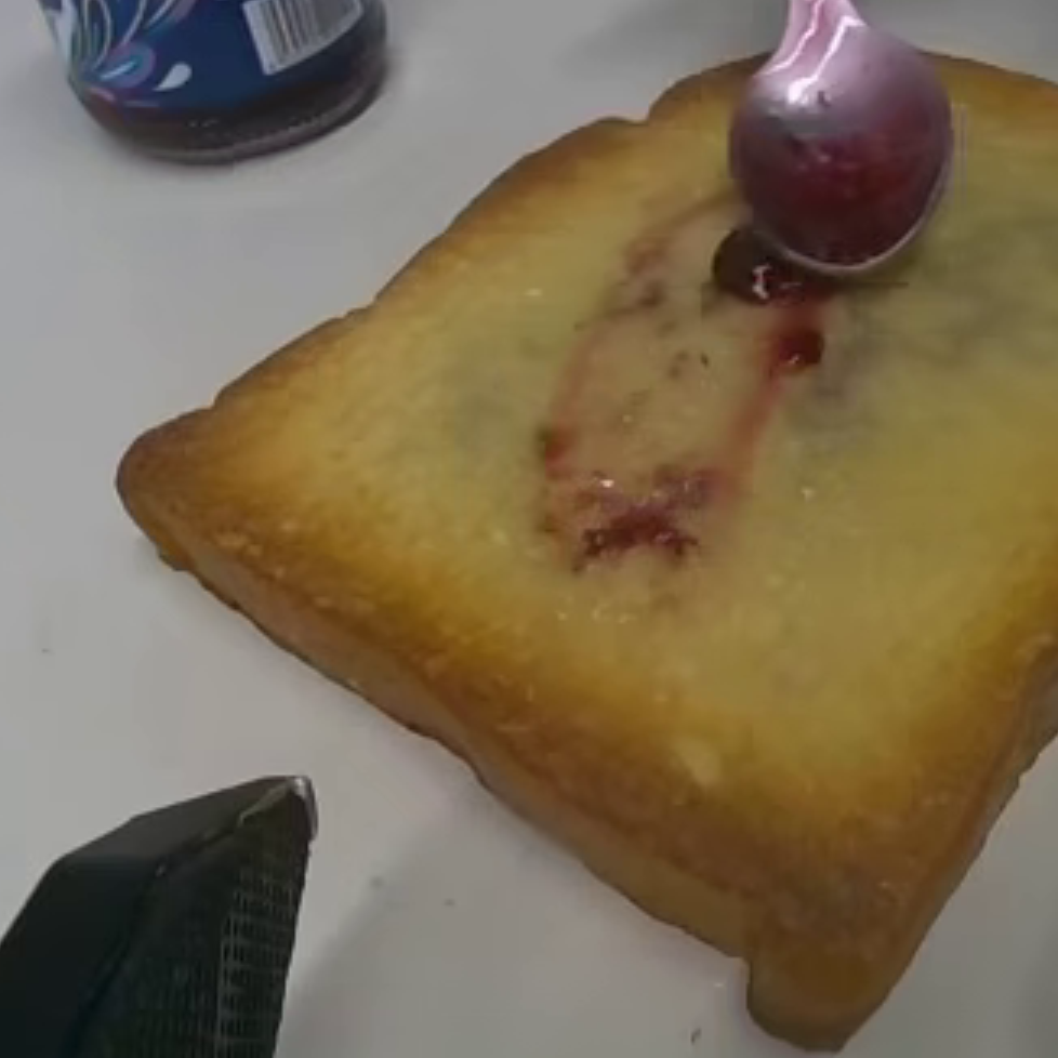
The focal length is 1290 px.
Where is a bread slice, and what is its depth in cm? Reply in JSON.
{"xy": [748, 585], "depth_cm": 13.4}
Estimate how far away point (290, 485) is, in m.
0.149
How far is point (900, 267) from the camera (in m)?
0.163
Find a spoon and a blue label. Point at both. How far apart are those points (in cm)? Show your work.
Spoon: at (838, 137), depth ≈ 14.9 cm
Blue label: at (176, 14), depth ≈ 19.9 cm
Gap in the image plane ≈ 10.5 cm
Depth gap = 19.9 - 14.9 = 5.0 cm
Total distance = sqrt(gap in the image plane^2 + depth gap^2) = sqrt(10.5^2 + 5.0^2) = 11.6 cm
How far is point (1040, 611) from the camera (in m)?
0.130
